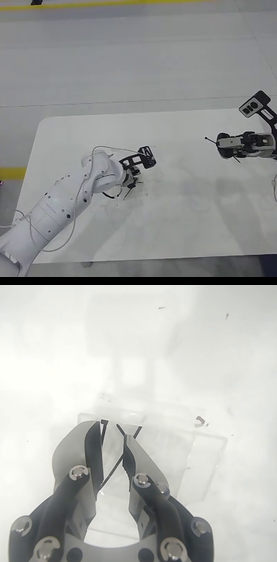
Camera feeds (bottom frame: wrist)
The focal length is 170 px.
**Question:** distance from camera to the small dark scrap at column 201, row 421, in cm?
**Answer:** About 14.6 centimetres

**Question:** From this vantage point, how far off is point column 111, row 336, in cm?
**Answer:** About 13.4 centimetres

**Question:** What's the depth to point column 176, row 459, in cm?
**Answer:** About 15.2 centimetres

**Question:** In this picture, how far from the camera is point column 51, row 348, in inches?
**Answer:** About 5.3 inches

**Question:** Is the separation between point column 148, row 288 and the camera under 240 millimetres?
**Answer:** Yep

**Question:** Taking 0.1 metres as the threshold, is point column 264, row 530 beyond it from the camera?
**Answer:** Yep

